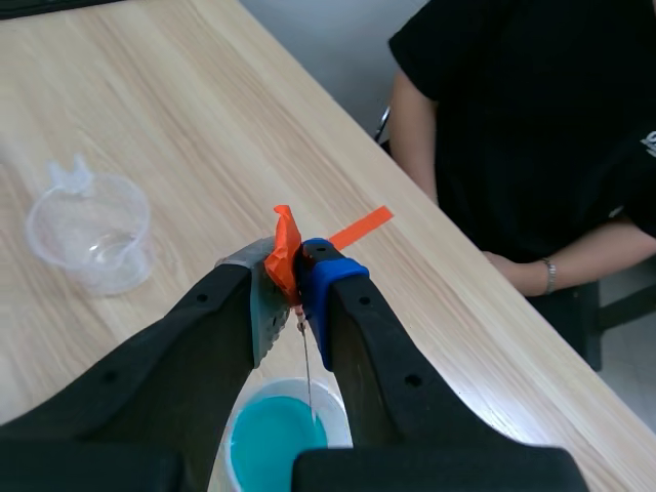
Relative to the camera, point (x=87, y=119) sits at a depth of 48.0 cm.
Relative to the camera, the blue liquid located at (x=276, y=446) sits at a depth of 34.3 cm.
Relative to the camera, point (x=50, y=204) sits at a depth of 34.0 cm.
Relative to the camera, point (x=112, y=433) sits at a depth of 5.7 cm.
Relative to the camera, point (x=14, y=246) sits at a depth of 39.1 cm.
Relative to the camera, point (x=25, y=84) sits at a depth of 48.4 cm.
